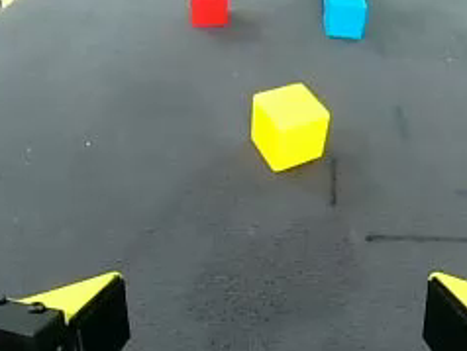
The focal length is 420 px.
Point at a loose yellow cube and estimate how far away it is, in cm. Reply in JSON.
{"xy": [289, 126], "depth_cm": 20.1}
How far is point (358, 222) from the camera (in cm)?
19.4
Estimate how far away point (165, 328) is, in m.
0.145
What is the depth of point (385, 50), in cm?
32.3
